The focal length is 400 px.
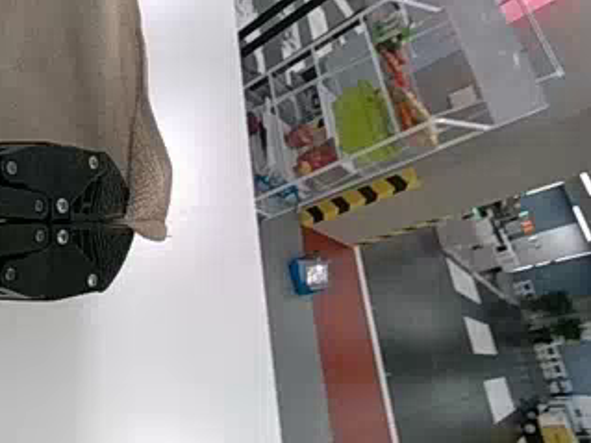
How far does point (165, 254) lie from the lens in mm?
583

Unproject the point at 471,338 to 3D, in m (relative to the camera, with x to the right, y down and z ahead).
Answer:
(2.591, 1.731, 6.140)

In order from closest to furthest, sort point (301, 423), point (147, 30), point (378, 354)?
point (147, 30), point (301, 423), point (378, 354)

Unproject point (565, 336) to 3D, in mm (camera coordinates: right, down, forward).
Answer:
(7497, 3200, 11686)

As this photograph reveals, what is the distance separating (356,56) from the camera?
93.90 inches

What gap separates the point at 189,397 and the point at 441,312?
517.6 cm

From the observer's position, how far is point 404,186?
2.418 meters

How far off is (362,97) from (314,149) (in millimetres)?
344

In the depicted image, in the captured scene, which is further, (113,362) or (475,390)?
(475,390)

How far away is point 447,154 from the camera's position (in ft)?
7.577

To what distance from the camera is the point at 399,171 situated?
240.8 centimetres

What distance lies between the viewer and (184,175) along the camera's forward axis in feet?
2.205

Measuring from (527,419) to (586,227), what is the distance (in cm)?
550.1

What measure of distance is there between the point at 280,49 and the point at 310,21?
1.396 meters

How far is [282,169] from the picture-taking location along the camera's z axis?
94.95 inches

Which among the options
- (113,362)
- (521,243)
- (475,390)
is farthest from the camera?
(521,243)

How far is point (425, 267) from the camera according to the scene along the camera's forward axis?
526.7 centimetres

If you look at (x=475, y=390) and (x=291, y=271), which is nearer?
(x=291, y=271)

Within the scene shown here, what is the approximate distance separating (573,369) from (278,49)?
1198.0 cm

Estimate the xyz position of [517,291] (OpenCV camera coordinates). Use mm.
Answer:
(6413, 2042, 12088)

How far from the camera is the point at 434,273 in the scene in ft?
18.401

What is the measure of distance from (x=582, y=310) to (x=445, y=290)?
822.1cm

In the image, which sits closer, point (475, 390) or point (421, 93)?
point (421, 93)
